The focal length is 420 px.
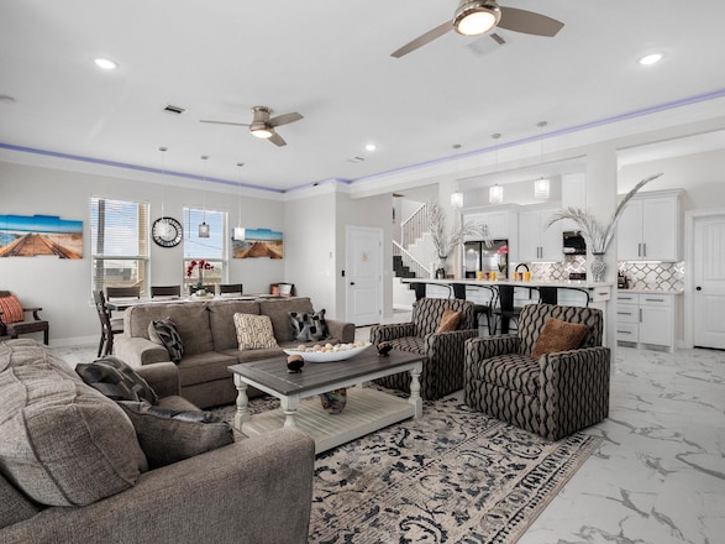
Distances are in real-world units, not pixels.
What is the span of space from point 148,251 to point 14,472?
673 cm

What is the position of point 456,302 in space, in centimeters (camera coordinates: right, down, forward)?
(99, 32, 444)

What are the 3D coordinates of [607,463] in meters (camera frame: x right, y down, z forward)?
(1.50, 1.17, 2.57)

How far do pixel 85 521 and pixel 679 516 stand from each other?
251 cm

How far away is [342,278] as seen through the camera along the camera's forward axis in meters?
8.02

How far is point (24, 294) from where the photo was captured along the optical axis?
5924 millimetres

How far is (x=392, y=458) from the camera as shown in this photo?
8.60 feet

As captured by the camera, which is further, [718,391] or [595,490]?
[718,391]

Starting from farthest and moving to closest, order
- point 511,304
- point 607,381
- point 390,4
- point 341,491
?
point 511,304, point 607,381, point 390,4, point 341,491

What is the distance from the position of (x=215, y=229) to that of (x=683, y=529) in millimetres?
7643

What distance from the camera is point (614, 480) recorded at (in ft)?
7.77

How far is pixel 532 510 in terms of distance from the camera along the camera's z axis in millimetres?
2089

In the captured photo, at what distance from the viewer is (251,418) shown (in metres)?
3.02

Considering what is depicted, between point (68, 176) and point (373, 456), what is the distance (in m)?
6.38

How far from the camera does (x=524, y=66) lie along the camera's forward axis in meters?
3.57

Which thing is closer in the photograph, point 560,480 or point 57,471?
point 57,471

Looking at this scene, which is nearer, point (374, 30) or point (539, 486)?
point (539, 486)

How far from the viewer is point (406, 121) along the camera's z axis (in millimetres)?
4895

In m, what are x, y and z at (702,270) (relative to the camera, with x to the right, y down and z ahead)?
(4.79, -0.03, 5.93)

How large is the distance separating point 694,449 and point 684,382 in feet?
6.30

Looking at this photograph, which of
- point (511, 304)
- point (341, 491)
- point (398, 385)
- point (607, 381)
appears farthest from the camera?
point (511, 304)

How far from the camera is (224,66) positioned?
3.54 meters

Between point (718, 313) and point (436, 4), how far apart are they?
587cm
